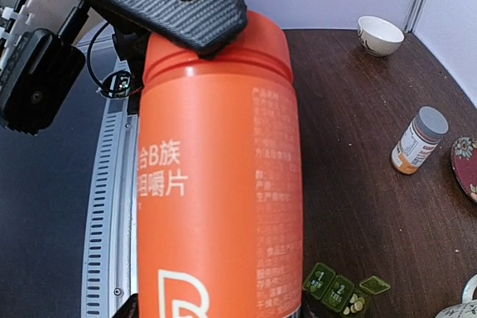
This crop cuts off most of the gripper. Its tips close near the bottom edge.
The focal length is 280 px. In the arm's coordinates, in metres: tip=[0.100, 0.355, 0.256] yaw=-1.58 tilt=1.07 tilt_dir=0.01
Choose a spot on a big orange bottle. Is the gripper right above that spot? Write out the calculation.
Big orange bottle: pixel (220, 177)
Going straight down, the gripper lands at: (220, 307)
Error right in the image ~ 0.003 m
Error up in the image ~ 0.021 m
Image right, in the arm's axes = (cos(yaw), sin(yaw)) = (cos(-1.58), sin(-1.58)) = (-0.009, -1.000)
Image up, in the arm's axes = (-sin(yaw), cos(yaw)) = (1.000, -0.009)
Move = error right * image right + error up * image up = 0.003 * (-0.009, -1.000) + 0.021 * (1.000, -0.009) = (0.021, -0.003) m
New position = tip + move = (0.100, 0.355) + (0.021, -0.003) = (0.121, 0.352) m
Distance to move = sqrt(0.021**2 + (-0.003)**2) = 0.021 m
Lined up (within 0.02 m)? 0.021 >= 0.02, so no
